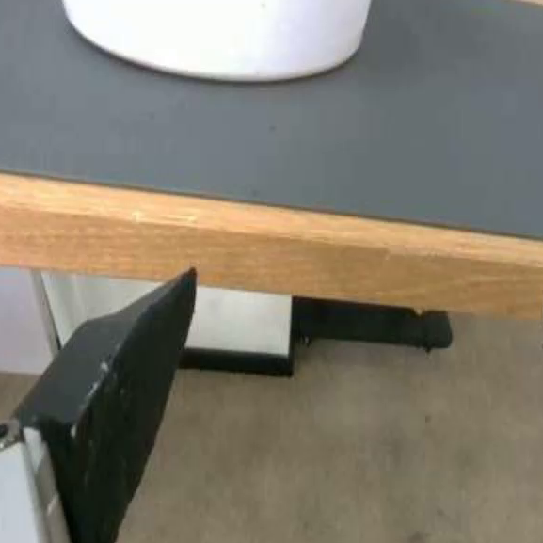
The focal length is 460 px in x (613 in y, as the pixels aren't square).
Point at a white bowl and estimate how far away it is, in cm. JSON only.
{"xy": [214, 18], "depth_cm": 21.6}
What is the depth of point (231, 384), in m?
1.11
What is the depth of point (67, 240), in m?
0.17
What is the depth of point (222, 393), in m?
1.10
